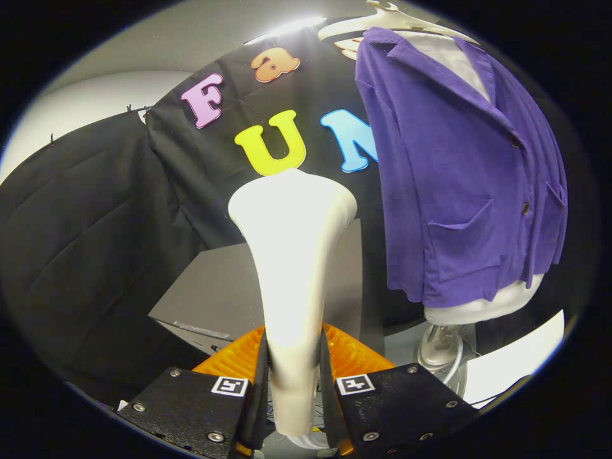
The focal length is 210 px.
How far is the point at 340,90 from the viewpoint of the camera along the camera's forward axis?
2.224 feet

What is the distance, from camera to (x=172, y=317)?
369 millimetres

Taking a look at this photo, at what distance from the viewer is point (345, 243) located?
1.353 feet

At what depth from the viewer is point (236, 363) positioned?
82mm

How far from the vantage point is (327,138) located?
790mm

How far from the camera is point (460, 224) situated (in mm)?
270

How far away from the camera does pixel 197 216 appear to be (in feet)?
3.39

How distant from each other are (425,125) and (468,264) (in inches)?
11.06

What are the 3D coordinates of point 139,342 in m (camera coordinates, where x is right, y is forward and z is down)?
(-0.794, 0.610, 0.620)

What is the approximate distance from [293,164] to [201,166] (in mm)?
482

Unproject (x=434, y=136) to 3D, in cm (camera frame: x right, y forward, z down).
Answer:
(17.9, 22.1, -14.9)

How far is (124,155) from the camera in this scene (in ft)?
2.39

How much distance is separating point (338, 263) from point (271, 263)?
259 millimetres

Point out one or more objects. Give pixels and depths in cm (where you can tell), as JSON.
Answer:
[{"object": "white hanger", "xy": [387, 19]}, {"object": "grey panel", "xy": [221, 287], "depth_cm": 42.7}, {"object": "white shirt", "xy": [482, 306]}, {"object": "purple jacket", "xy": [458, 184], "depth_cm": 24.1}, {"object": "black cloth wall", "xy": [93, 223]}, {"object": "white garment steamer", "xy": [291, 267], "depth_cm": 12.2}]

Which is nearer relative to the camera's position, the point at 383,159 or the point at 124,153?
the point at 383,159

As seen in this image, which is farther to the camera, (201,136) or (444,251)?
(201,136)

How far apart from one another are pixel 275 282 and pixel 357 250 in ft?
0.93
